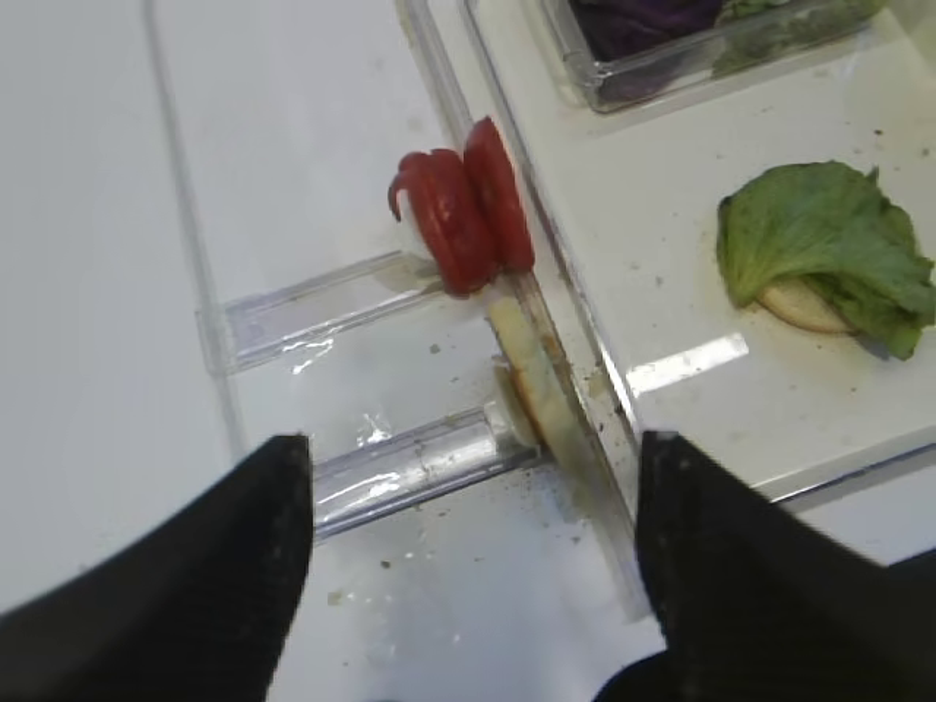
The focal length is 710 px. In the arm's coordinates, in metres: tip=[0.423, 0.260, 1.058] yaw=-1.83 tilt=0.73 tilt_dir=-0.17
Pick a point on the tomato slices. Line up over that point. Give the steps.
Tomato slices: at (459, 212)
Where the gripper would land: (509, 547)
Offset right in the image ≈ -0.018 m
Offset up in the image ≈ 0.154 m
Image right, in the arm's axes = (cos(yaw), sin(yaw)) = (cos(-1.83), sin(-1.83)) = (-0.256, -0.967)
Image up, in the arm's axes = (-sin(yaw), cos(yaw)) = (0.967, -0.256)
Move = offset right × image right + offset up × image up = -0.018 × (-0.256, -0.967) + 0.154 × (0.967, -0.256) = (0.154, -0.022) m
Target = tip + move = (0.423, 0.260) + (0.154, -0.022) = (0.577, 0.238) m
Distance to move = √(0.154² + (-0.022)²) = 0.156 m
Lined up before moving (within 0.02 m)? 0.156 ≥ 0.02, so no
